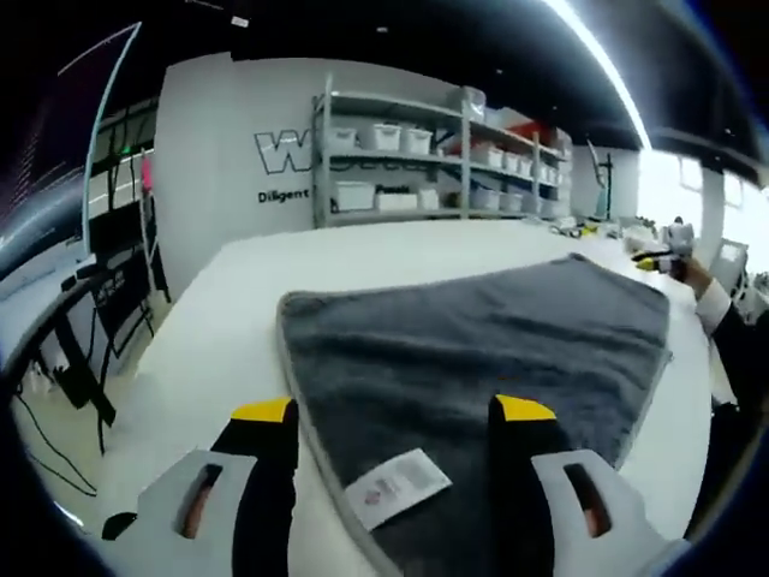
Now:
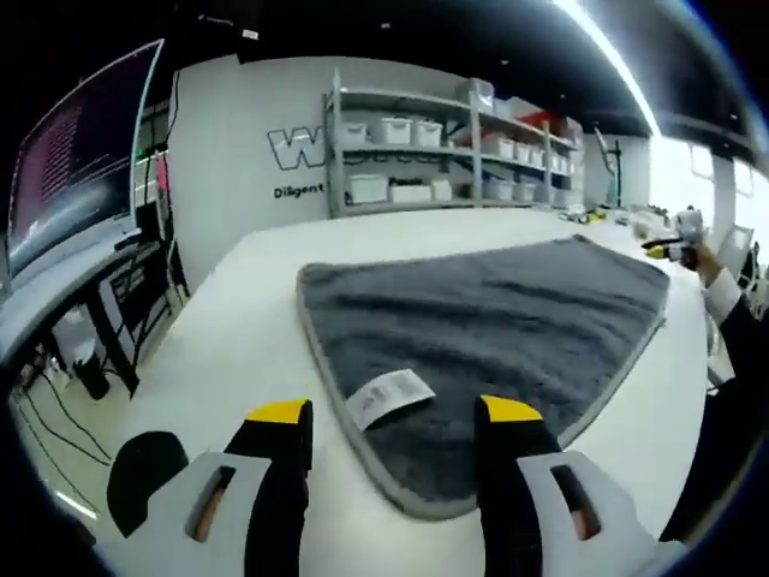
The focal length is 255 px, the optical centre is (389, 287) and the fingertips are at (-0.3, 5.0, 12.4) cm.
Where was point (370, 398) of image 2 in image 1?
[376, 492]
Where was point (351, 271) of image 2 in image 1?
[338, 300]
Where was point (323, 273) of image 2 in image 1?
[307, 302]
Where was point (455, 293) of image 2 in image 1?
[459, 334]
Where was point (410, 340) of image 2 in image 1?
[413, 401]
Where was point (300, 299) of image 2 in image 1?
[281, 335]
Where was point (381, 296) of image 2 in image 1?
[375, 338]
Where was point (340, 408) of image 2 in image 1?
[337, 495]
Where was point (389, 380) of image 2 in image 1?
[397, 468]
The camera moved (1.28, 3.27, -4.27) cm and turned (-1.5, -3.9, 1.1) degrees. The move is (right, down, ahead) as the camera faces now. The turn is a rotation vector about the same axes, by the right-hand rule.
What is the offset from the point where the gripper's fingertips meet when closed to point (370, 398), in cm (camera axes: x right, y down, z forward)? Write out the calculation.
In image 1: (376, 492)
Lens distortion: too large to triangulate
Depth ≈ 14.4 cm
Right of the camera ≈ -1.1 cm
Down from the camera ≈ 6.7 cm
Offset = (right, down, depth) - fingertips = (-1.1, 6.7, 14.4) - (-0.3, 5.0, 12.4) = (-0.8, 1.7, 2.0) cm
If I closed now, would that point be between the fingertips? no
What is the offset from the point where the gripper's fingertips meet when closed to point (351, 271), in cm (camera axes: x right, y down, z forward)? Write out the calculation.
In image 1: (338, 300)
Lens distortion: small
With the camera's turn undone = (338, 300) rotated by (1.5, 3.9, -1.1) degrees = (356, 294)
Parallax in y = 294 - 271 = 23 px
Pixels from centre = 294 - 287 = 7 px
Depth = (focal length · move down - pixels from centre · move ahead) / parallax = (255 · 3.27 - 7 · (-4.27)) / 23 = (833.85 - (-29.89)) / 23 = 863.74 / 23 = 37.6 cm
Right of the camera = (x - centre x) · depth / focal length = (351 - 389) · 37.6 / 255 = -5.6 cm
Down from the camera = (y - centre y) · depth / focal length = (271 - 287) · 37.6 / 255 = -2.4 cm
Offset = (right, down, depth) - fingertips = (-5.6, -2.4, 37.6) - (-0.3, 5.0, 12.4) = (-5.3, -7.4, 25.2) cm
If I closed now, would that point be between the fingertips? no
